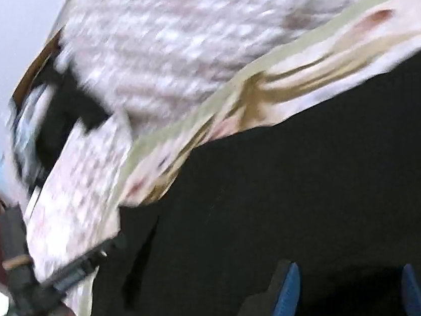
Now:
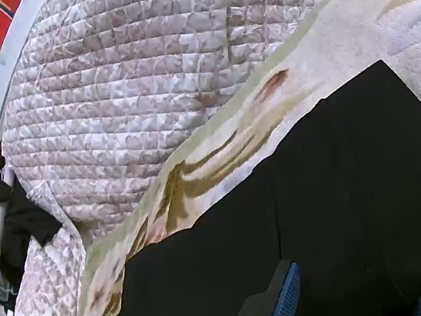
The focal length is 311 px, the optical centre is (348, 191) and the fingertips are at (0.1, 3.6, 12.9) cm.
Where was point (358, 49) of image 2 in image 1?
out of view
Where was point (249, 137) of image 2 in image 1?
[347, 59]
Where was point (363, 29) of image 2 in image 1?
out of view
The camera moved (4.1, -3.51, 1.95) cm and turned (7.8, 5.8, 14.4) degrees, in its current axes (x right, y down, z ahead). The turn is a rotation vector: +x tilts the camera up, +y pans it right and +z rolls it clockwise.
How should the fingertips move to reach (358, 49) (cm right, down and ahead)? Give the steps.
In image 1: out of view, so can't triangulate
Depth ≈ 26.8 cm
Right of the camera ≈ 1.0 cm
Down from the camera ≈ -13.2 cm
From the fingertips = (right, down, depth) − fingertips = (1.0, -13.2, 26.8) − (0.1, 3.6, 12.9) = (0.9, -16.8, 13.9) cm
Between the fingers? no
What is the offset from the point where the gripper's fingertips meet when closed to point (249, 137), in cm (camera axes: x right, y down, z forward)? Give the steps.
In image 1: (347, 59)
Lens distortion: too large to triangulate
Depth ≈ 32.2 cm
Right of the camera ≈ -10.7 cm
Down from the camera ≈ -5.9 cm
From the fingertips = (right, down, depth) − fingertips = (-10.7, -5.9, 32.2) − (0.1, 3.6, 12.9) = (-10.8, -9.5, 19.3) cm
Between the fingers? no
